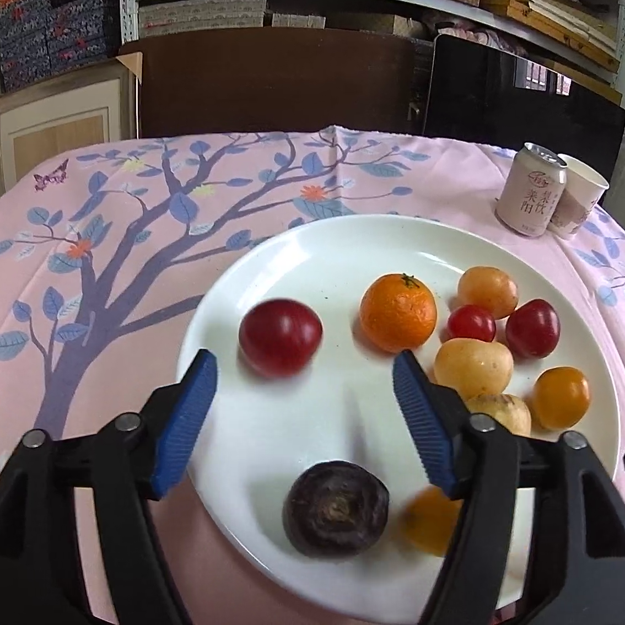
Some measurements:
Suppose the mandarin at pixel (399,312) and the can at pixel (537,178) were aligned directly in front of the lens, one behind the other. Which would hide the other, the mandarin at pixel (399,312) or the can at pixel (537,178)?
The mandarin.
If the arm is centered on the can at pixel (537,178) and needs to be centered on the dark round fruit at pixel (335,514), does it move right or left in the camera view?
Left.
Suppose the can at pixel (537,178) is dragged straight away from the mandarin at pixel (399,312). Which way does it move in the camera's view, left or right?
Right.
If a fog effect that thickens with distance were added to this image, which of the mandarin at pixel (399,312) or the dark round fruit at pixel (335,514) would look more washed out?
The mandarin.
